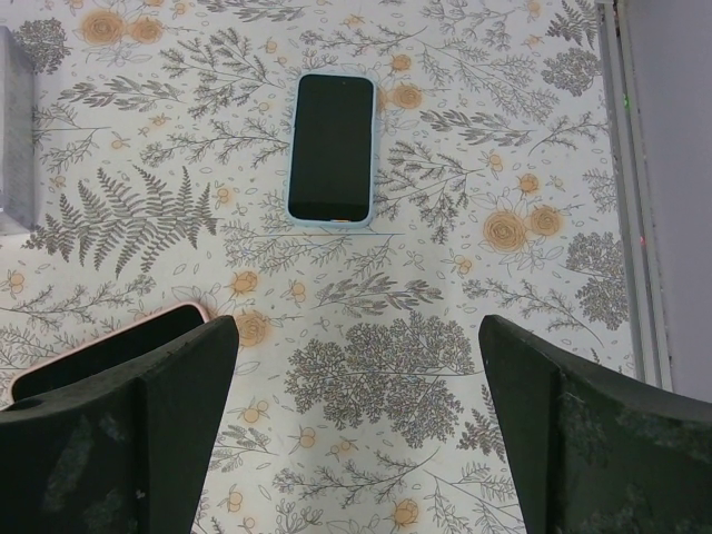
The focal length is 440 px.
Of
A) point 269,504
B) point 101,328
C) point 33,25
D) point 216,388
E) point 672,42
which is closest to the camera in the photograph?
point 216,388

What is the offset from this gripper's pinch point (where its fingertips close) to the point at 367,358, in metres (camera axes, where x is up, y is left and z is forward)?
(-0.052, -0.008, 0.208)

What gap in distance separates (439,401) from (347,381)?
0.252ft

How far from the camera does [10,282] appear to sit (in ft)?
1.14

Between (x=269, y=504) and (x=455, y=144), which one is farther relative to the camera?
(x=455, y=144)

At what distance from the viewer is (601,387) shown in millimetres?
83

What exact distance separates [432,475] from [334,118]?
315mm

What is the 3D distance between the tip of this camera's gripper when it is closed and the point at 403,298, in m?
0.23

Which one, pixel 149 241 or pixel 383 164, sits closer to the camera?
pixel 149 241

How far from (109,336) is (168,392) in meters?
0.28

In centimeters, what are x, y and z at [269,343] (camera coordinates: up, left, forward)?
(-5.8, 7.4, 35.4)

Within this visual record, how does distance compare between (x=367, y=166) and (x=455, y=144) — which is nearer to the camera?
(x=367, y=166)

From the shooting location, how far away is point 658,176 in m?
0.43

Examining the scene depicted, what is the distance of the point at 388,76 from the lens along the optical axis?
16.78 inches

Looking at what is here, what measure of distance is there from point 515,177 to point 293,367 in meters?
0.27

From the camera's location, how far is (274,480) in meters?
0.33

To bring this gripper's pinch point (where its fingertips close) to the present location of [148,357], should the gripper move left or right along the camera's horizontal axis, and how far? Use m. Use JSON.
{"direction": "left", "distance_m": 0.050}

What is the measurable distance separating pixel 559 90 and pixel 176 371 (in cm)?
46.5

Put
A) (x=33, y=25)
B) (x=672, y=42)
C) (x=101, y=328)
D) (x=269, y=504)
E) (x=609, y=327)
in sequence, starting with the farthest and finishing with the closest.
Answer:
(x=672, y=42) → (x=33, y=25) → (x=609, y=327) → (x=101, y=328) → (x=269, y=504)

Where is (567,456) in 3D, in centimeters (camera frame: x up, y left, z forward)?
(-3.8, -4.2, 8.8)

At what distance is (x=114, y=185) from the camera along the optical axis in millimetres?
376

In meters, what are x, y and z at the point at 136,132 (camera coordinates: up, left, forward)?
(0.125, 0.202, 0.390)

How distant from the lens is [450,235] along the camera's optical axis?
1.279 ft

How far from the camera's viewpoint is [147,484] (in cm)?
9.0

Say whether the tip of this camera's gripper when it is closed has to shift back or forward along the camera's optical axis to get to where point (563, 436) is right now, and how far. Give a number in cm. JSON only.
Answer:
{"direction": "back", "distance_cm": 6.0}

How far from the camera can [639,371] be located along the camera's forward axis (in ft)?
1.23

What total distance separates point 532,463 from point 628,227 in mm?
380
